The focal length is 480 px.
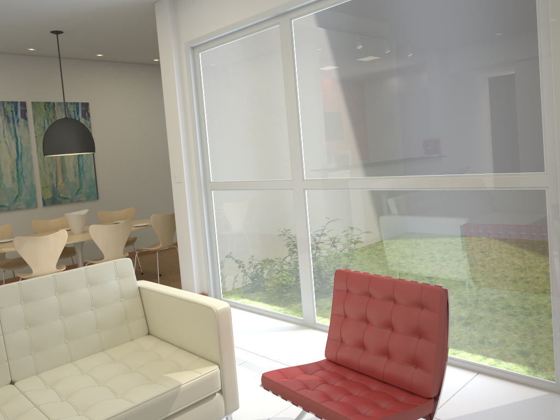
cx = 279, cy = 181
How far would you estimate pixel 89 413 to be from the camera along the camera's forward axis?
213 cm

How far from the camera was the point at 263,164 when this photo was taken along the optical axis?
4374 mm

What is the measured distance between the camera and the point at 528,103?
2752mm

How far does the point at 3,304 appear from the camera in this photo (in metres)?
2.55

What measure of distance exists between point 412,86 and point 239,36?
6.05 feet

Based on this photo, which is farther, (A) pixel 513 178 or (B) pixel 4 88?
(B) pixel 4 88

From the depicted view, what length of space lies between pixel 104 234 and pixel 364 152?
10.6 feet

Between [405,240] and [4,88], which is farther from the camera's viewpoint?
[4,88]

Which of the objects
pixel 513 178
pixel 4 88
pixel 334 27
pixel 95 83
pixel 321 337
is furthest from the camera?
pixel 95 83

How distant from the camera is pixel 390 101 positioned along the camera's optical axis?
3385 mm

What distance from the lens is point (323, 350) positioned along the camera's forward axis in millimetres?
3651

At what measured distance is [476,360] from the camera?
3123mm

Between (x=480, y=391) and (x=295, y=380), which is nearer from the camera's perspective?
(x=295, y=380)

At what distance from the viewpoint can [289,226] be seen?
4.22 meters

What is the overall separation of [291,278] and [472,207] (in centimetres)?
179

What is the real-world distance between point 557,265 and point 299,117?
2146 millimetres

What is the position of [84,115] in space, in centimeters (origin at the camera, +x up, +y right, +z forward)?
(101, -300, 742)

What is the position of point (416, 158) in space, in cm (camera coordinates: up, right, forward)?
(15, 93, 328)

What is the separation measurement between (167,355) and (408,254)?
174 centimetres

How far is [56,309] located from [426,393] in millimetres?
2000

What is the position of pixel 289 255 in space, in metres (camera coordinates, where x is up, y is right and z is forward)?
(-0.65, 0.08, 4.26)

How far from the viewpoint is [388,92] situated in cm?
339

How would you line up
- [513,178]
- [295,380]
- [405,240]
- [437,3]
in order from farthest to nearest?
[405,240]
[437,3]
[513,178]
[295,380]
